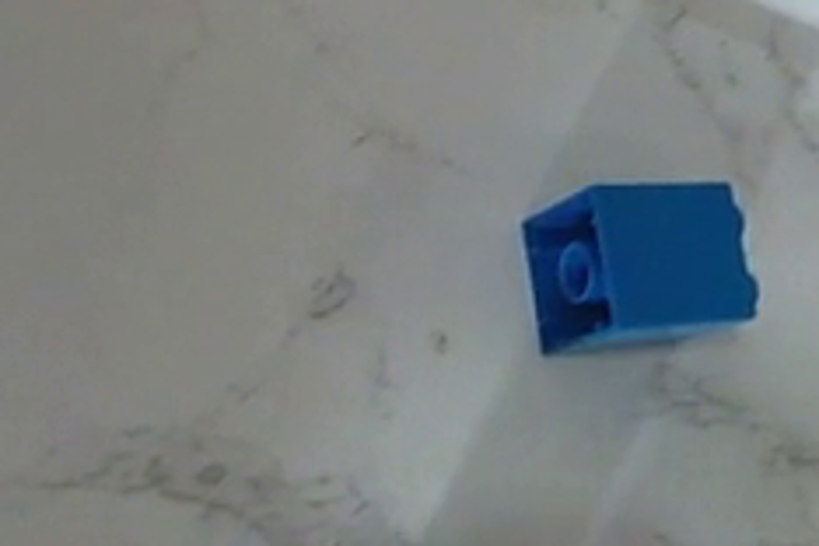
1. Would you mind estimating how wide the blue lego located at 631,264 is (cm)?
3.3 centimetres
2. Measure longest side of the blue lego located at 631,264. Use cm.
4.8 centimetres
3. Range to the blue lego located at 631,264 (cm)?
29.2 centimetres
